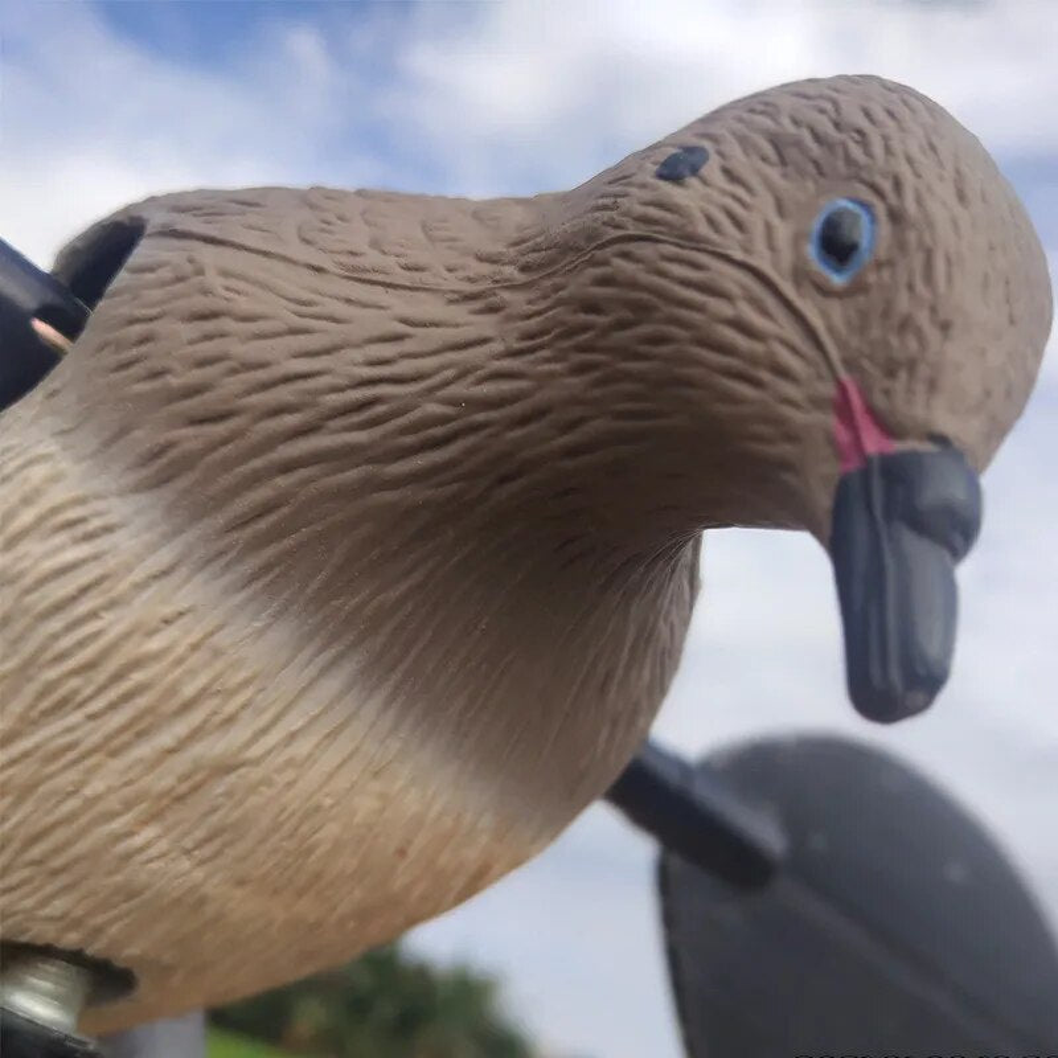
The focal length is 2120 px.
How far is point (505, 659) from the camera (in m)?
0.21
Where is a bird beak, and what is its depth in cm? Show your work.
Position in the image: (902, 573)
Edge pixels: (886, 721), (913, 451)
Size in pixels = √((913 − 886)² + (721 − 451)²) = 271 px
Physical size ≈ 2.2 cm
Depth = focal length × physical size / size in pixels = 2120 × 2.2 / 271 = 17.2 cm
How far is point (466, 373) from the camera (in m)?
0.20
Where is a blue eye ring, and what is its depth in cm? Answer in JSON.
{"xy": [843, 238], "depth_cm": 17.6}
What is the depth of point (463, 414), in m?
0.20
